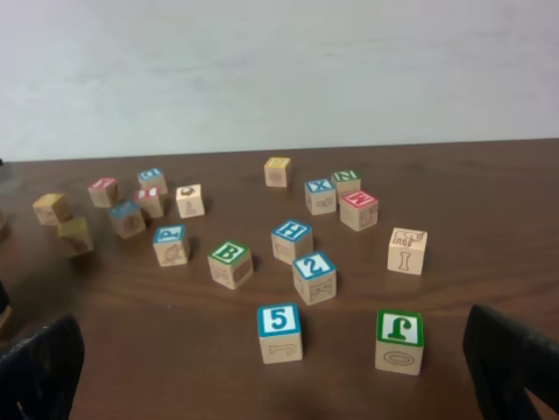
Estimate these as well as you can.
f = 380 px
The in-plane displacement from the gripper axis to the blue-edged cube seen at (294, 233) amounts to 2.6 cm to the right and 10.3 cm down.
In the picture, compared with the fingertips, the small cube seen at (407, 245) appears higher.
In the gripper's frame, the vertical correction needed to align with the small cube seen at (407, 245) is 9.7 cm down.
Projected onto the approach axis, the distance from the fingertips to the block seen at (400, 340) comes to 12.0 cm.
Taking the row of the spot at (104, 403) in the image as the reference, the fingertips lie above it.
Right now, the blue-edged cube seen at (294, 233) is 27.1 cm from the gripper tips.
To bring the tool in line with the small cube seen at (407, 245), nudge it right.
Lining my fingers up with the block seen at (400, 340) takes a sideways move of 8.9 cm to the right.
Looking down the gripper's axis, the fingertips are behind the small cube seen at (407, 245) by 21.7 cm.
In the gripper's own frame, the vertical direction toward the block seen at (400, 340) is down.
